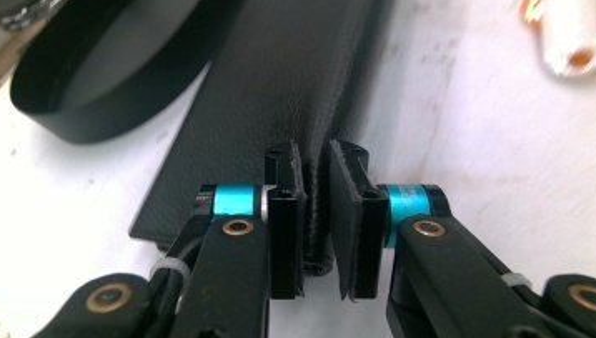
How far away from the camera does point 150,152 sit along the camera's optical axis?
0.198m

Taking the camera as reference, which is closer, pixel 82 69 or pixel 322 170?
pixel 322 170

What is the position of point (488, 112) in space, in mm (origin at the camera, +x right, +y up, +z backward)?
(73, 22, -141)

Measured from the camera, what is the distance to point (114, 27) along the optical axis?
29.5 centimetres

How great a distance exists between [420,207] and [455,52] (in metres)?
0.105

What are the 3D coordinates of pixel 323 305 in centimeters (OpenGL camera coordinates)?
(0.9, -4.7, -12.5)

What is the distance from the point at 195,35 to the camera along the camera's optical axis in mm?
206

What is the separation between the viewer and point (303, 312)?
0.414ft

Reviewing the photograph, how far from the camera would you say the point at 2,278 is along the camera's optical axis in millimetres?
189

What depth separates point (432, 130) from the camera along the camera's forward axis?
5.71 inches

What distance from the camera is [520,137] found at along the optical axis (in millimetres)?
132

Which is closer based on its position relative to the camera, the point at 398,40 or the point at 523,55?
the point at 523,55

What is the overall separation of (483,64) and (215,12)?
150mm

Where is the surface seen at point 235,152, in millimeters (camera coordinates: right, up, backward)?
(-27, 7, -154)

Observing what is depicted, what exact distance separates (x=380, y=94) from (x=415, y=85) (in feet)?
0.049

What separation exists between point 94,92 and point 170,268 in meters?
0.234

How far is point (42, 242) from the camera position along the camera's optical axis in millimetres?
193

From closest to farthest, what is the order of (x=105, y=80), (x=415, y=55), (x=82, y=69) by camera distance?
(x=415, y=55) → (x=105, y=80) → (x=82, y=69)

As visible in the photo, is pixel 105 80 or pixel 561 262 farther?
pixel 105 80

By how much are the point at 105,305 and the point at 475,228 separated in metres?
0.111

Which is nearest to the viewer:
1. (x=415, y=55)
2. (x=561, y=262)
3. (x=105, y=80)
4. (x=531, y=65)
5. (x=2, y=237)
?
(x=561, y=262)

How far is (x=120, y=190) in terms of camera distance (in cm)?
19.1

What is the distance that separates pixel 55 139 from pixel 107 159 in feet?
0.213
